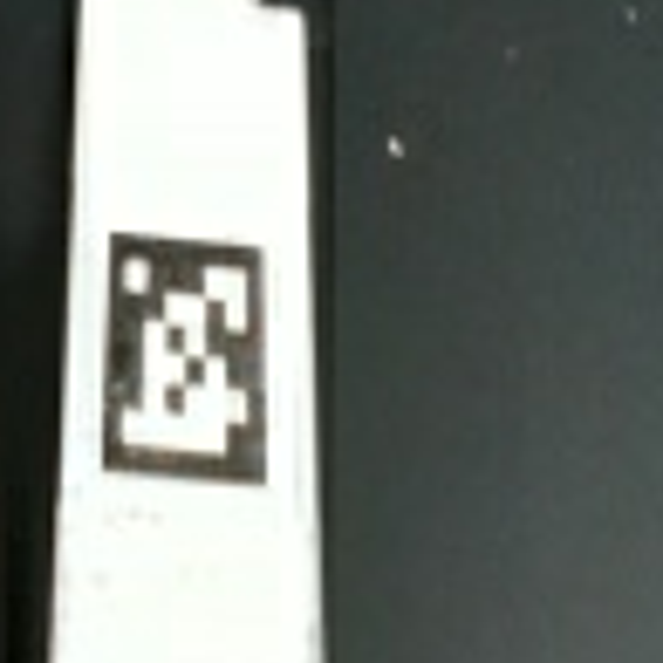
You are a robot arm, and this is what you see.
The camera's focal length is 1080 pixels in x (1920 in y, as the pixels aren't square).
Operator: What is the depth value of point [78, 201] in mm?
Robot: 132
Operator: What is the depth value of point [44, 160] in mm?
Robot: 169
Operator: What is the depth value of point [454, 468] in mm?
Robot: 166
Operator: What is the depth value of point [481, 317] in mm?
Robot: 176
Operator: What is the depth value of point [352, 632] in mm?
Robot: 154
Operator: What is the depth value of point [529, 242] in mm?
Robot: 183
Operator: Distance between point [529, 242] and point [352, 632] please
(Unit: mm)
Robot: 52
Operator: Estimate the distance between the camera and point [591, 160]. (Unit: mm)
Robot: 191
